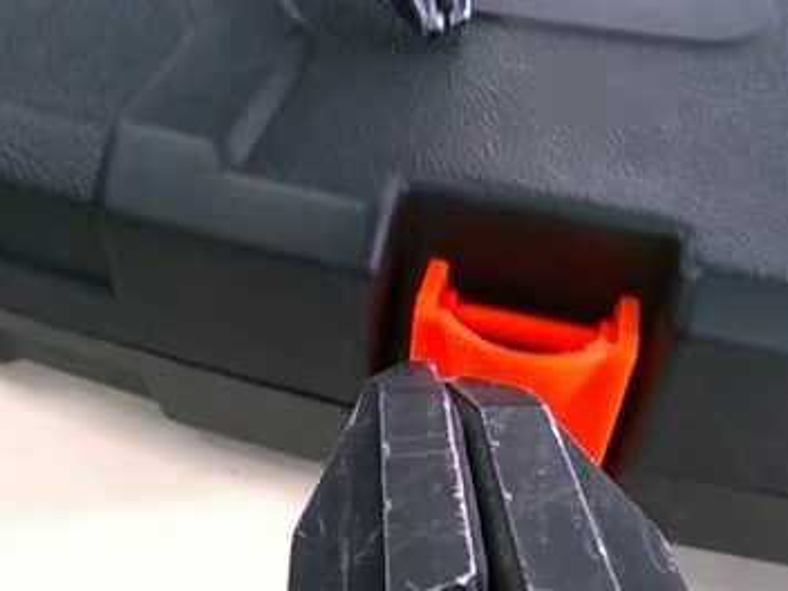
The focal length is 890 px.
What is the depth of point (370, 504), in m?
0.07
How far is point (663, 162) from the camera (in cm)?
12.0
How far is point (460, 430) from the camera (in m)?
0.08
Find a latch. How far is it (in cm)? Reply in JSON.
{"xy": [527, 321], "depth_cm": 11.9}
